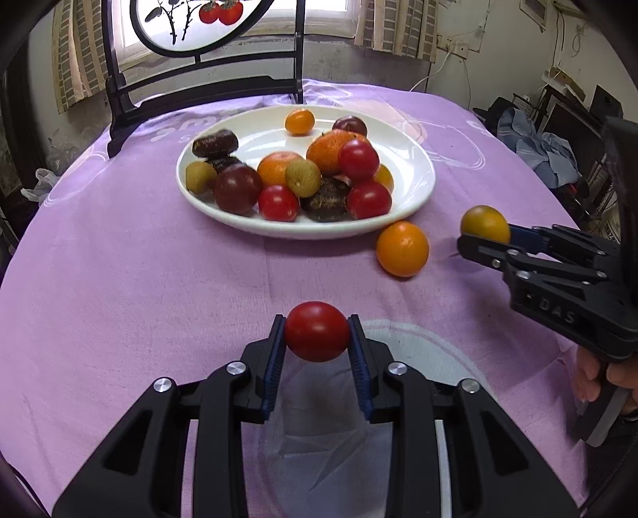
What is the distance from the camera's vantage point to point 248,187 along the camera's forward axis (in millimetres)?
165

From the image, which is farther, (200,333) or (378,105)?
(378,105)

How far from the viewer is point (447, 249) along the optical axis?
0.625ft

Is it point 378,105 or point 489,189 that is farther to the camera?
point 378,105

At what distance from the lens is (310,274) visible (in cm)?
16.8

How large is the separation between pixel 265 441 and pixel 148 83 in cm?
51.3

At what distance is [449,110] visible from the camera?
1.357ft

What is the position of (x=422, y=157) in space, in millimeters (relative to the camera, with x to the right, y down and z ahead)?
(113, -112, 226)

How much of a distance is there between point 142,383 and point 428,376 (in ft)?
0.588

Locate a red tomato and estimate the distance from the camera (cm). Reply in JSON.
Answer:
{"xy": [317, 331], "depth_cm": 10.1}

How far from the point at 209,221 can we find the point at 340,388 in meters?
0.164

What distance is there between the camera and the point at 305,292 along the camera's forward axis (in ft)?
0.524

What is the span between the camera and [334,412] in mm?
117

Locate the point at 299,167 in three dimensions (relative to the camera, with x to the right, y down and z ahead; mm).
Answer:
(-11, -65, 158)

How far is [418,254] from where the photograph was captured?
0.153 m

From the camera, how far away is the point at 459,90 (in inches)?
32.77

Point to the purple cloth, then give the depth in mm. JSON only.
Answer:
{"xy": [140, 279], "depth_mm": 155}

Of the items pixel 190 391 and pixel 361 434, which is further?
pixel 361 434

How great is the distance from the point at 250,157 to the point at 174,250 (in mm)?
136
